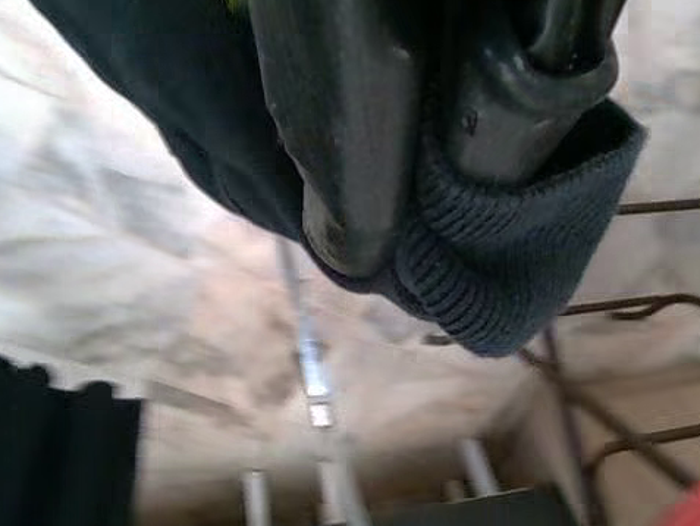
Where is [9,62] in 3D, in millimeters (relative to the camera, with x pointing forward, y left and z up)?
(868, 467, 275)

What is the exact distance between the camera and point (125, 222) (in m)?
1.028

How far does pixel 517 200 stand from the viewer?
2.79 inches

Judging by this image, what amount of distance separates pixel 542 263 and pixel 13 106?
3.246 ft

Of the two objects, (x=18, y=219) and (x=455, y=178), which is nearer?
(x=455, y=178)

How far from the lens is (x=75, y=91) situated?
0.895 metres

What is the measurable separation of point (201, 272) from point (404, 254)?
3.521ft

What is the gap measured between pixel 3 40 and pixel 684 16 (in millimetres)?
992

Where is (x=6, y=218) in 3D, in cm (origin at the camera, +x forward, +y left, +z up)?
(100.2, 54.9, 7.1)

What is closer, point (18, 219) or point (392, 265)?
point (392, 265)

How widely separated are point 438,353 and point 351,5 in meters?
1.185

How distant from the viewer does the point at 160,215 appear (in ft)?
3.368

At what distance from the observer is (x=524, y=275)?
3.27 inches

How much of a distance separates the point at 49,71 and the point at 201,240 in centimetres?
33.8

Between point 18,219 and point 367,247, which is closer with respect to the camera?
point 367,247

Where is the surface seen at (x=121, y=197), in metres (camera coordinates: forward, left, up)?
(0.999, 0.368, 0.105)

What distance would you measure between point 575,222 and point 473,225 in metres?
0.015

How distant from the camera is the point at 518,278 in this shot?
0.083 meters

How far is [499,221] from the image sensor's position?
73mm

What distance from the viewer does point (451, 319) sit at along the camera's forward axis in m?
0.078

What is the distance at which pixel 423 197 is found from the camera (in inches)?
2.82
